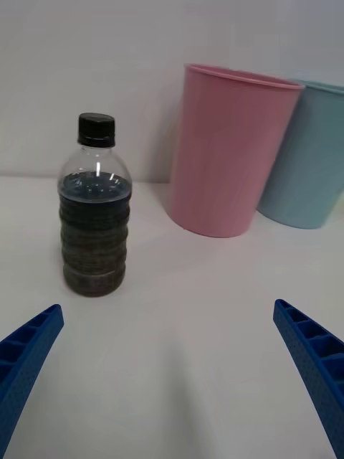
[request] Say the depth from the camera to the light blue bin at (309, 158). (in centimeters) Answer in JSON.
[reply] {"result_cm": 43.3}
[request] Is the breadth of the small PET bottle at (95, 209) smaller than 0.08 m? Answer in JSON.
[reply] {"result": true}
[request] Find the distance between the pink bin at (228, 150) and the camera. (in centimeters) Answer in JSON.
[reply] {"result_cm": 36.2}
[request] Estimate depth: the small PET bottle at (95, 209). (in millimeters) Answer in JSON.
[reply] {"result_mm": 244}
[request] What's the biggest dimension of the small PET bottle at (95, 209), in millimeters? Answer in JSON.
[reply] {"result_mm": 181}
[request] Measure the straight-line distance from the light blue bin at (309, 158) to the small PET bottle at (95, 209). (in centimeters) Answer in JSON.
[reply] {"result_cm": 35.0}
